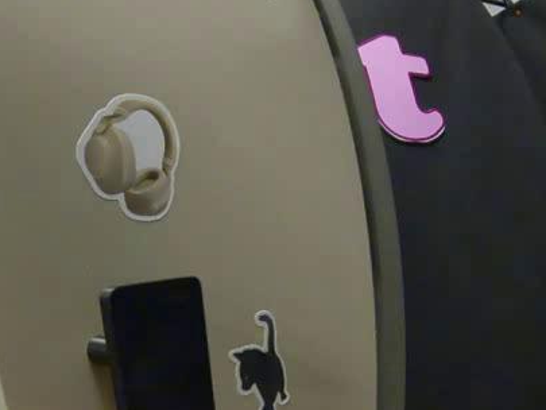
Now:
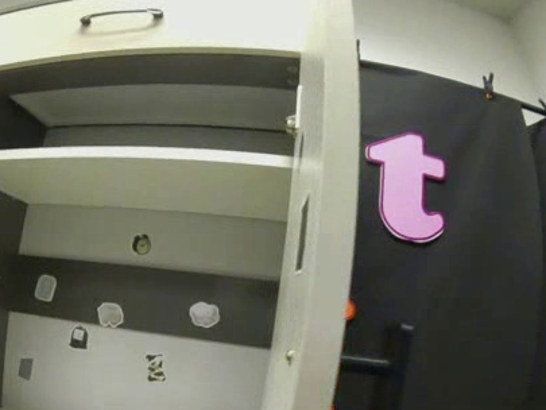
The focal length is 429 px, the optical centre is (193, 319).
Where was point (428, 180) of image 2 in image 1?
[414, 78]
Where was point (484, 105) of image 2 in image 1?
[444, 2]
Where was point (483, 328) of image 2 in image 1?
[512, 226]
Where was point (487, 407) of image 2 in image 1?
[535, 311]
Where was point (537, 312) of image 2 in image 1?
out of view
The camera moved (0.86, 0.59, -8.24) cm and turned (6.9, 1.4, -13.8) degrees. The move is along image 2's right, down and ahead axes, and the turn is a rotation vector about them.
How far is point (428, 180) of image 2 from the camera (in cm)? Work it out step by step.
In image 1: (414, 78)
Lens distortion: too large to triangulate
Depth by eye: about 75.7 cm
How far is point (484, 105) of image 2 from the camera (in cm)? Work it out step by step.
In image 1: (444, 2)
Lens distortion: too large to triangulate
Depth by eye: about 72.8 cm
